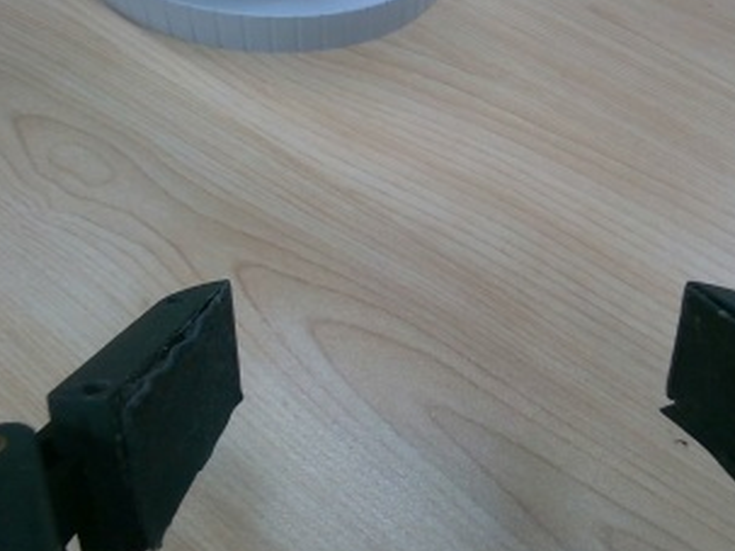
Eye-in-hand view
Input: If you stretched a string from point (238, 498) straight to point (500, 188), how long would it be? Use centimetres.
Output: Roughly 12.4 centimetres.
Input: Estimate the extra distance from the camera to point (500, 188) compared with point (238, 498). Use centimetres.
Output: Roughly 5.9 centimetres.
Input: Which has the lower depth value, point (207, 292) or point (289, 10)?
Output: Point (207, 292).
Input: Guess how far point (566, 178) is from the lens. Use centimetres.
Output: Roughly 18.4 centimetres.
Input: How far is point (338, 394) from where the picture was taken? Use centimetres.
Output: Roughly 13.5 centimetres.
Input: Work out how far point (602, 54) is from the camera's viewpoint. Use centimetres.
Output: Roughly 23.0 centimetres.
